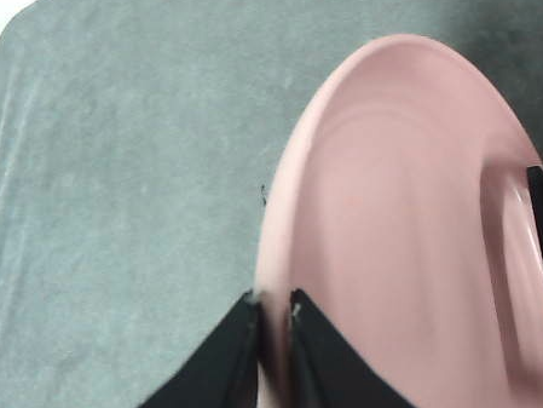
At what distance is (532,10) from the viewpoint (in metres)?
0.303

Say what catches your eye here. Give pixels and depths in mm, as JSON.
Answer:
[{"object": "pink plate", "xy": [412, 250], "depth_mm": 222}]

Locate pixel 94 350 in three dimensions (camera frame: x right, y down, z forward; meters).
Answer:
(-0.142, 0.118, 0.451)

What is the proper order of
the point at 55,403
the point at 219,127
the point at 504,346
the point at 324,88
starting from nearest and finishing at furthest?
the point at 324,88
the point at 504,346
the point at 219,127
the point at 55,403

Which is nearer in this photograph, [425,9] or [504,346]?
[504,346]

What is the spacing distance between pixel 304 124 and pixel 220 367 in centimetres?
8.4

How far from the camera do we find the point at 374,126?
211 millimetres

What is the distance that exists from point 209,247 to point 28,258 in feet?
0.728

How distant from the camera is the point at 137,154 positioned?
0.469 m

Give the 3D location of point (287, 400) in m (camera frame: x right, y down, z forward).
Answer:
(0.003, 0.038, 0.108)

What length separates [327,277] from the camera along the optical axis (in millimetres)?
175

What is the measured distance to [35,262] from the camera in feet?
1.703

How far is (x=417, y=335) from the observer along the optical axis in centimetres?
21.2

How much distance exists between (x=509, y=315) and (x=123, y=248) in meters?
0.314

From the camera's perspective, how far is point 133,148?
473mm

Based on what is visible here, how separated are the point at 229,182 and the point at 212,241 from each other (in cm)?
4.5

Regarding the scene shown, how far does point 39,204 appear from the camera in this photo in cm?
53.5

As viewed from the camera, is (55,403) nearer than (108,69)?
Yes
